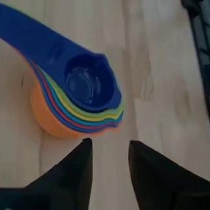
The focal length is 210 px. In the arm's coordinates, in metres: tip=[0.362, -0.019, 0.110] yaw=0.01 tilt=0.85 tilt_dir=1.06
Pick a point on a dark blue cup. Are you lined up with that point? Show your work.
Dark blue cup: pixel (84, 76)
Where the gripper would land if it went straight down: (46, 171)
Gap right in the image ~ 0.010 m
Gap up in the image ~ 0.079 m
Image right, in the arm's axes = (cos(yaw), sin(yaw)) = (cos(0.01), sin(0.01)) = (1.000, 0.010)
Image up, in the arm's axes = (-sin(yaw), cos(yaw)) = (-0.010, 1.000)
Move = gap right * image right + gap up * image up = 0.010 * (1.000, 0.010) + 0.079 * (-0.010, 1.000) = (0.009, 0.079) m
Goal = tip + move = (0.362, -0.019) + (0.009, 0.079) = (0.371, 0.060) m
Distance to move = sqrt(0.009**2 + 0.079**2) = 0.080 m
Lined up (within 0.02 m)? 0.080 >= 0.02, so no
